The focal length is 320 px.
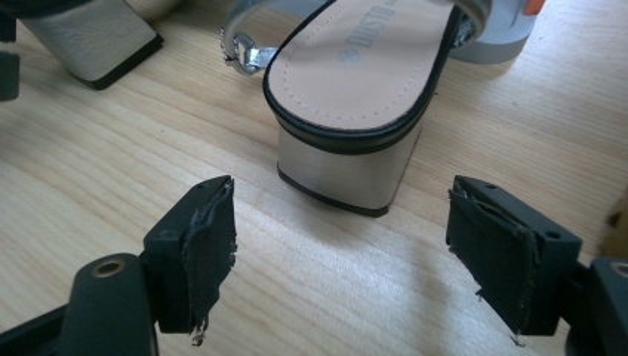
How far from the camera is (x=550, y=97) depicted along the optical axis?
0.153 meters

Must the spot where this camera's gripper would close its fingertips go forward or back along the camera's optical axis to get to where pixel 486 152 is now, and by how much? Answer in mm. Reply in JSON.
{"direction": "forward", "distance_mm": 28}

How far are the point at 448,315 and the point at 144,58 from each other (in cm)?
20.4

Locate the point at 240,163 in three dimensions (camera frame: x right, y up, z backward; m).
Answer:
(-0.033, 0.006, -0.147)

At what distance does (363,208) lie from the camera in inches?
5.04

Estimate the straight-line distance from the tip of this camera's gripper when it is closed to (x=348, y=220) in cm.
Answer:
2.1

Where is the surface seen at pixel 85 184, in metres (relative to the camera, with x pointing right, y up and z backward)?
(-0.106, -0.003, -0.148)

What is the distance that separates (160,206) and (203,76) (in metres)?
0.079

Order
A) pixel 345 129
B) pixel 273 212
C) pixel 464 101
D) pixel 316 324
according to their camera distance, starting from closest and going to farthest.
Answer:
pixel 345 129 → pixel 316 324 → pixel 273 212 → pixel 464 101

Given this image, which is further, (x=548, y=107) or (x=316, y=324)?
(x=548, y=107)

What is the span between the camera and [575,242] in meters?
0.062

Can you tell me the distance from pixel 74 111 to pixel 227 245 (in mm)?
146

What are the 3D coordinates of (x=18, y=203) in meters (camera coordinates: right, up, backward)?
(-0.134, -0.012, -0.146)

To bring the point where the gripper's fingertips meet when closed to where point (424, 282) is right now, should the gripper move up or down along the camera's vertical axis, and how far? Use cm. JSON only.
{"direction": "down", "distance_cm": 3.1}

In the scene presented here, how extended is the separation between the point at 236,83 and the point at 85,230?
9.9cm

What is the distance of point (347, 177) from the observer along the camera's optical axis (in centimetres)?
11.5

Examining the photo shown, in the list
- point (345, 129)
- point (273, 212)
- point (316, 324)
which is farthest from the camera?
point (273, 212)

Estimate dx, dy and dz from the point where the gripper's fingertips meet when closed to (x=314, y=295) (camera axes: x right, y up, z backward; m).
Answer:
(-0.008, -0.036, -0.004)

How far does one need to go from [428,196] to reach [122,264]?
110mm

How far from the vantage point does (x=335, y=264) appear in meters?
0.121

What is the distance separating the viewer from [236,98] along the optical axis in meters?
0.168

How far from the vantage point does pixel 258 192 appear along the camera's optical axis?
139 mm

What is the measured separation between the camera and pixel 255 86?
0.562 feet

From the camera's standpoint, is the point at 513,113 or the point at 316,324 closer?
the point at 316,324

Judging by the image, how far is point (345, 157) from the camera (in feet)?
0.349

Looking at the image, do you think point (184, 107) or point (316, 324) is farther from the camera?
point (184, 107)

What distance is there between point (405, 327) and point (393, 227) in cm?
3.6
